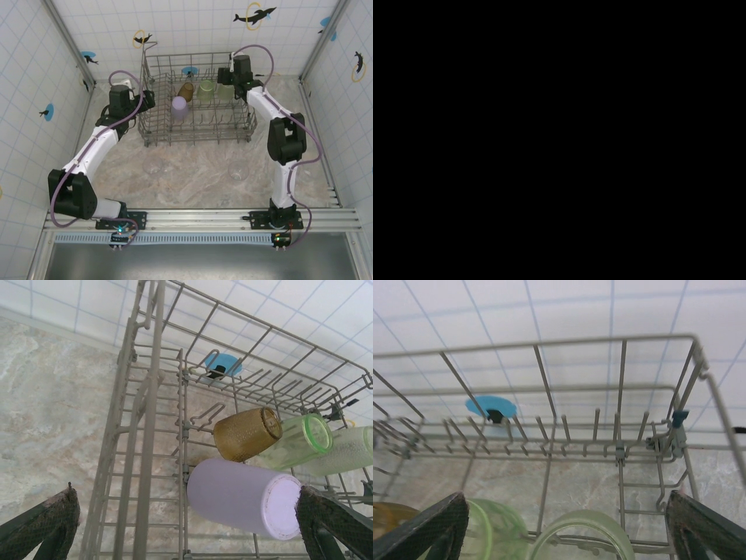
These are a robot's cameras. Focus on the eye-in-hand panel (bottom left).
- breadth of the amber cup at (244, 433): 2.6 in
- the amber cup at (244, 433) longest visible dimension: 3.8 in
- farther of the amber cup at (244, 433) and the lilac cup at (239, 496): The amber cup
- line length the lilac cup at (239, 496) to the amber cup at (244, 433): 4.1 in
